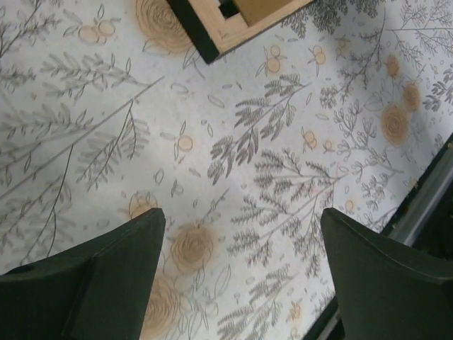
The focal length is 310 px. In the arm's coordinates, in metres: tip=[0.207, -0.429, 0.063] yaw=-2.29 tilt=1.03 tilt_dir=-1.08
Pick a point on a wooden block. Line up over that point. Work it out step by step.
Wooden block: pixel (252, 15)
Going straight down, the gripper lands at: (204, 206)
Error right in the image ≈ 0.018 m
Error up in the image ≈ 0.117 m
Image right, in the arm's axes = (cos(yaw), sin(yaw)) = (cos(-2.29), sin(-2.29)) = (-0.659, -0.752)
Image up, in the arm's axes = (-sin(yaw), cos(yaw)) = (0.752, -0.659)
Move = error right · image right + error up · image up = 0.018 · (-0.659, -0.752) + 0.117 · (0.752, -0.659) = (0.076, -0.091) m
Target = tip + move = (0.207, -0.429) + (0.076, -0.091) = (0.283, -0.520) m
Length of the move = √(0.076² + (-0.091)²) = 0.119 m
Lined up before the move (within 0.02 m)? 0.119 ≥ 0.02, so no
